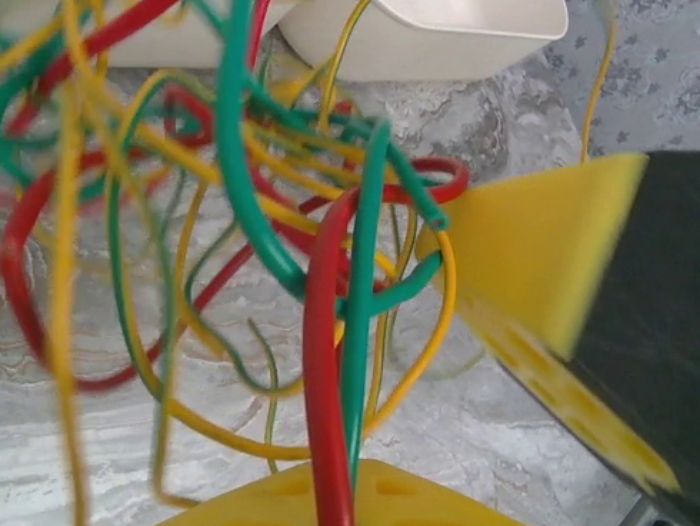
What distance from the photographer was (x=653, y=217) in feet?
0.282

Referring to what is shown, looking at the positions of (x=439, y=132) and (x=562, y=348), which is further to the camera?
(x=439, y=132)

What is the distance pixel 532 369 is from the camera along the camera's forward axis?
0.100 metres

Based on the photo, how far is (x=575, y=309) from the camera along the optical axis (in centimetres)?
8.5

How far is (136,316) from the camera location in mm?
245

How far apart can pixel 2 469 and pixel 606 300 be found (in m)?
0.211

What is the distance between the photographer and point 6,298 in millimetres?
215

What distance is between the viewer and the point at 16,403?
0.675 feet

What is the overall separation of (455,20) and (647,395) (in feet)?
1.571

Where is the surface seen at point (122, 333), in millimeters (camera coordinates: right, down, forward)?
(-99, 31, 239)

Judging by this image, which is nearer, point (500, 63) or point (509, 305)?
point (509, 305)

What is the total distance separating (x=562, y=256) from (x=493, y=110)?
1.436ft

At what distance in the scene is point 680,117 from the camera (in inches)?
23.01

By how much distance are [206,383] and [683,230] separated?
0.705 ft

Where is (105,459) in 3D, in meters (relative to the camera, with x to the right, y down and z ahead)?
(-0.099, 0.079, 0.219)

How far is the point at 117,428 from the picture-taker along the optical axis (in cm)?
22.6

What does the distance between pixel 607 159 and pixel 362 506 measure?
0.209 ft

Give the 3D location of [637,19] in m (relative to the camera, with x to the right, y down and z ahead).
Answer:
(0.297, -0.251, 0.593)

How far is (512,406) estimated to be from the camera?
0.387 metres

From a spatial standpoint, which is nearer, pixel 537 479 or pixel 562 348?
pixel 562 348

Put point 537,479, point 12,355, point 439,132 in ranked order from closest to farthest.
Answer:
point 12,355 → point 537,479 → point 439,132

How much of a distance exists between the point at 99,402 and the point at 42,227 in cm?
7.7

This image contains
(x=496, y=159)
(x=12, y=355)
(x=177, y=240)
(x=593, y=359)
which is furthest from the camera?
(x=496, y=159)
